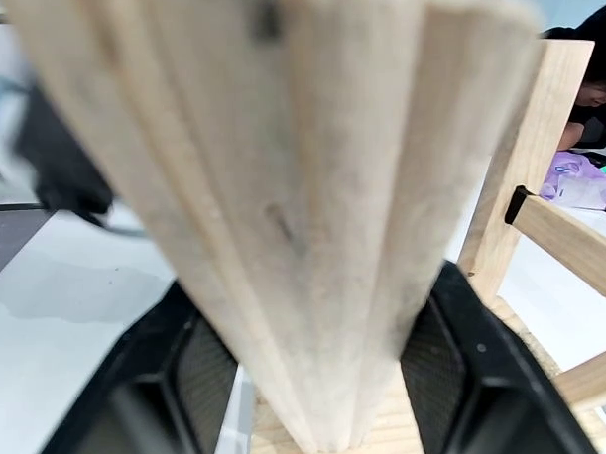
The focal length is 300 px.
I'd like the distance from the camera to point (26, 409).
It's about 20.5 cm away.

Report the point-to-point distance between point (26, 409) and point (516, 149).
My estimate is 36.6 cm.

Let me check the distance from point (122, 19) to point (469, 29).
The distance is about 4.3 cm.

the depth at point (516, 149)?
About 18.0 cm from the camera.

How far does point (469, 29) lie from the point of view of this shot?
The depth is 3.9 cm.

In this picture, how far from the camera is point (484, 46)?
The camera is 3.9 cm from point (484, 46).

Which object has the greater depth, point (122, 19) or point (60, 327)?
Farther: point (60, 327)

